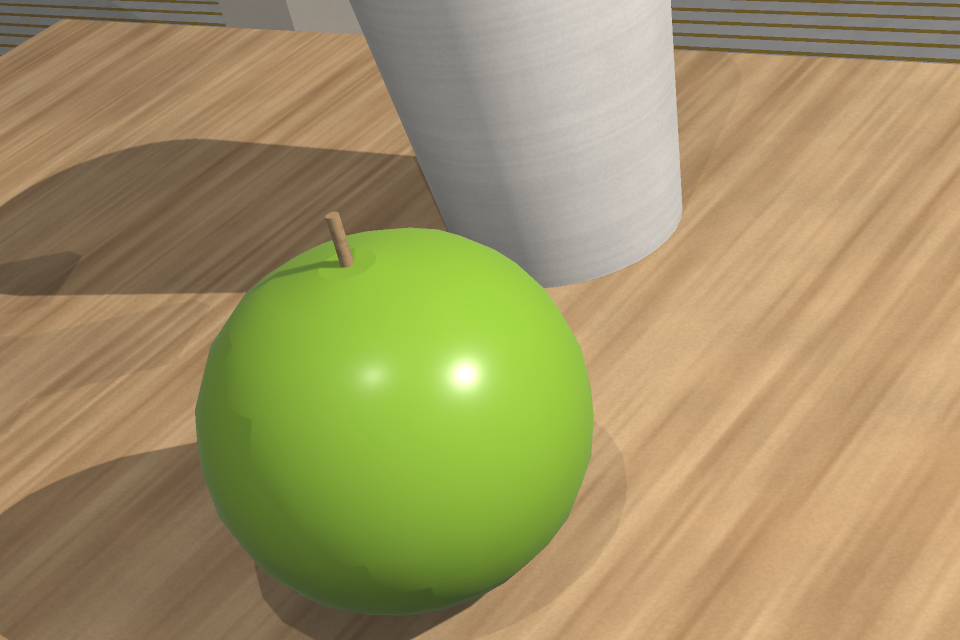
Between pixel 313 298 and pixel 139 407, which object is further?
pixel 139 407

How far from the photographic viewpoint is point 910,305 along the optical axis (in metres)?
0.397

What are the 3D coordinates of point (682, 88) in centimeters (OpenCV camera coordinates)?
(5.9, -6.7, 52.1)

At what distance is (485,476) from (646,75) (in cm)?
14.4

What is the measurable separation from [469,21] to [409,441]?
0.126 m

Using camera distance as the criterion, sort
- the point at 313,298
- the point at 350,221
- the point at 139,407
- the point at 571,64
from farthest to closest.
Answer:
the point at 350,221, the point at 139,407, the point at 571,64, the point at 313,298

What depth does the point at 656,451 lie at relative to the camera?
0.372 m

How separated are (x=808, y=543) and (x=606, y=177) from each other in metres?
0.120

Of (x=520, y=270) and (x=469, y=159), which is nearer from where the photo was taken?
(x=520, y=270)

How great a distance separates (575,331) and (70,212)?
198 mm

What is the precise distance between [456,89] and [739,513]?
122mm

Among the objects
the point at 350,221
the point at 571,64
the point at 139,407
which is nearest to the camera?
the point at 571,64

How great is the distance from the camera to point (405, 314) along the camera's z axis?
311 millimetres

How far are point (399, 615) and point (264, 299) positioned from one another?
6.4cm

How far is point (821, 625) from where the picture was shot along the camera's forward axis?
316 millimetres

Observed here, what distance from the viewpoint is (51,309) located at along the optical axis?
19.46 inches

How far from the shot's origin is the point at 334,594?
0.321 meters

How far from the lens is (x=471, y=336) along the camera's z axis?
0.311 m

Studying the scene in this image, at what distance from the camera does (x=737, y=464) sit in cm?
36.2

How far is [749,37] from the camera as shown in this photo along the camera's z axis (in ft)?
8.486

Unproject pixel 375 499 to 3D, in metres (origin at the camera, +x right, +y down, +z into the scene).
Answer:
(-0.018, 0.031, 0.306)

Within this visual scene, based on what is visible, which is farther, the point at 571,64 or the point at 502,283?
the point at 571,64

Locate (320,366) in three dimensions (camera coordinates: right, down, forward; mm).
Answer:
(-27, 8, 308)
